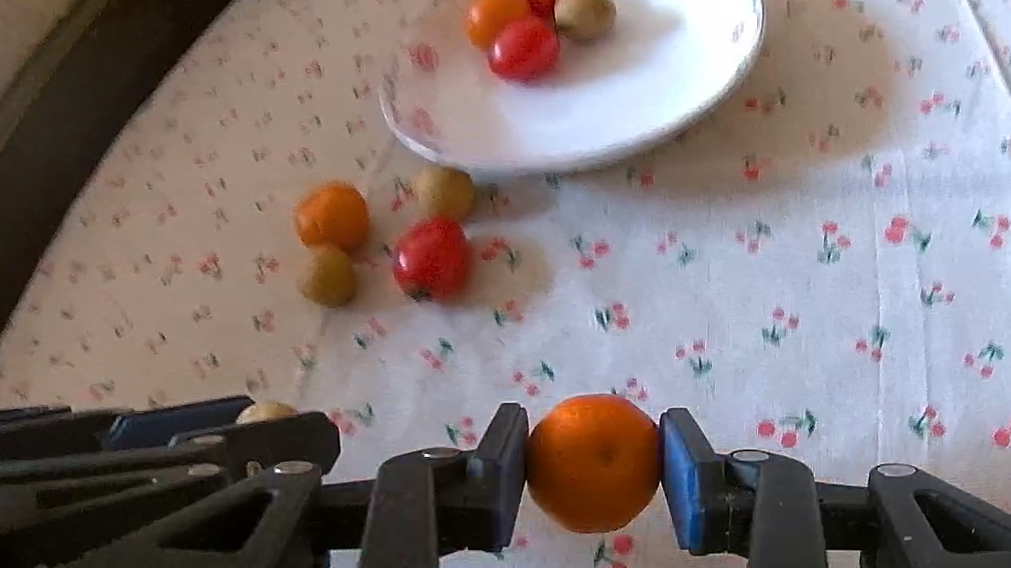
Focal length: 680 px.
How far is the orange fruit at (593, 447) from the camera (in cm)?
13.8
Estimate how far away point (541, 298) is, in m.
0.26
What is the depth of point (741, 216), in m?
0.26
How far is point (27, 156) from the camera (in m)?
0.36
